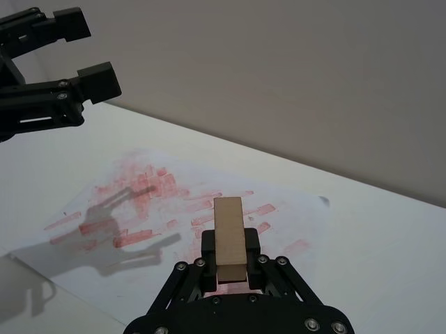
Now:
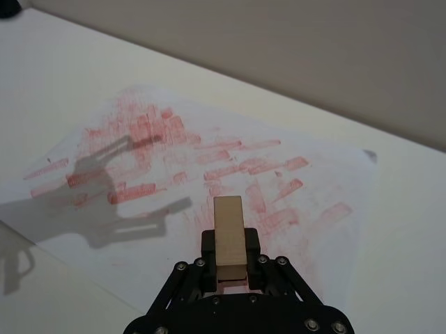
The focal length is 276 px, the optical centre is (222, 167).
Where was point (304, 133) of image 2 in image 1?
[272, 184]
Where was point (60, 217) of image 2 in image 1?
[73, 260]
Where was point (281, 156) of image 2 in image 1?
[253, 203]
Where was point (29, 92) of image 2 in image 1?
[48, 157]
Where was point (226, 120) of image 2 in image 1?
[210, 175]
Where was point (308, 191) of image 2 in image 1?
[274, 231]
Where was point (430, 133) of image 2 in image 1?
[370, 181]
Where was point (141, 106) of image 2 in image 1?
[140, 166]
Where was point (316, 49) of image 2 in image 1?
[277, 120]
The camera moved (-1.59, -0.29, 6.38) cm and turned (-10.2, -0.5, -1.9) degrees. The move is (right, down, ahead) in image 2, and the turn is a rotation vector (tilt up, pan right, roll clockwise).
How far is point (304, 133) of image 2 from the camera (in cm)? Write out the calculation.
Same point in image 1: (272, 184)
Lens distortion: small
With the camera's turn undone = (272, 184) rotated by (10.2, 0.5, 1.9) degrees = (275, 136)
Parallax in x = 275 - 304 = -29 px
Pixels from centre = 275 - 222 = 53 px
Depth = (focal length * move right - pixels from centre * move ahead) / parallax = (276 * (-1.59) - 53 * 6.38) / (-29) = (-438.84 - 338.14) / (-29) = -776.98 / (-29) = 26.8 cm
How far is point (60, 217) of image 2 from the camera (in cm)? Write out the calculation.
Same point in image 1: (73, 260)
Lens distortion: small
With the camera's turn undone = (73, 260) rotated by (10.2, 0.5, 1.9) degrees = (80, 203)
Parallax in x = 80 - 60 = 20 px
Pixels from centre = 80 - 222 = -142 px
Depth = (focal length * move right - pixels from centre * move ahead) / parallax = (276 * (-1.59) - (-142) * 6.38) / 20 = (-438.84 - (-905.96)) / 20 = 467.12 / 20 = 23.4 cm
